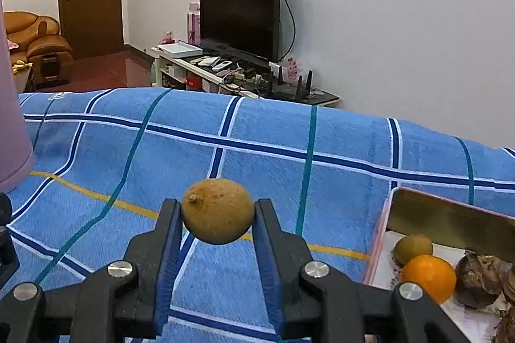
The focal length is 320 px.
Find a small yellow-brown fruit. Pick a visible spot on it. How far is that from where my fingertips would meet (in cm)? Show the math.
Where the fingertips would meet: pixel (216, 214), depth: about 12.9 cm
Small yellow-brown fruit: pixel (217, 210), depth: about 10.8 cm
Forward = object depth - fingertip depth = 10.8 - 12.9 = -2.1 cm
Right of the fingertips: about 0.0 cm
Down from the fingertips: about -0.7 cm
Total distance = sqrt(forward^2 + right^2 + down^2) = sqrt((-2.1)^2 + 0.0^2 + (-0.7)^2) = 2.2 cm
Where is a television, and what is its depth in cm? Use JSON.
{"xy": [240, 12], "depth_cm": 180.1}
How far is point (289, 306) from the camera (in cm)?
6.5
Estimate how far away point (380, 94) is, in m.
1.303
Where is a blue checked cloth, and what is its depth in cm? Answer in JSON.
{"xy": [217, 339], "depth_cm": 15.2}
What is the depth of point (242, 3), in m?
1.771
